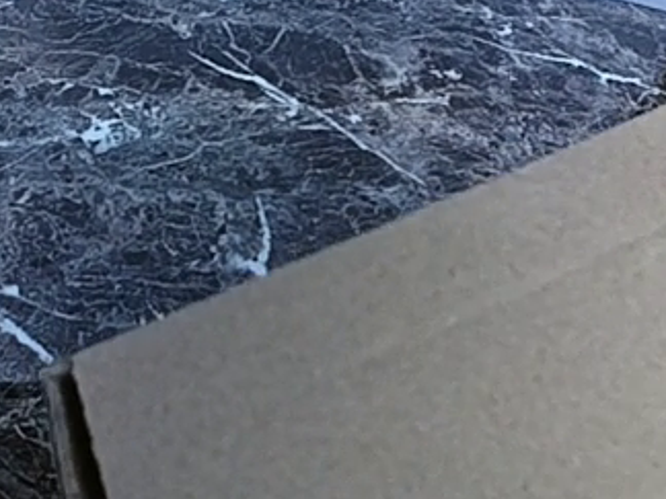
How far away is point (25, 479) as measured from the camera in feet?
0.84

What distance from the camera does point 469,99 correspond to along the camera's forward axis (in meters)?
0.49

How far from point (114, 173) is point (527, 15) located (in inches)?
16.59

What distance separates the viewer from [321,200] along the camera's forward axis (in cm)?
39.2

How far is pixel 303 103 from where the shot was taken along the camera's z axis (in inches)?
17.24

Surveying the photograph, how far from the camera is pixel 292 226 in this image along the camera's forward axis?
1.228 ft

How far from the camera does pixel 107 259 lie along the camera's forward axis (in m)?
0.33

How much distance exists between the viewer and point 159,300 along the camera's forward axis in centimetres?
32.4

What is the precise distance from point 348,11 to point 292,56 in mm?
84

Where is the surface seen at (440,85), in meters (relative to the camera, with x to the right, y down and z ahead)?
(0.078, -0.118, 0.495)

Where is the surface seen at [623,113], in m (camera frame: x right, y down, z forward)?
(0.246, -0.113, 0.555)

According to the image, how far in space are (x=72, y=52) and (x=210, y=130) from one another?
10.5 centimetres

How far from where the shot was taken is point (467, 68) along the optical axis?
519mm

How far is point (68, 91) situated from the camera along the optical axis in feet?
1.26

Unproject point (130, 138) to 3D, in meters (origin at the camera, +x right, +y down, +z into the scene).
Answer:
(-0.112, -0.061, 0.377)
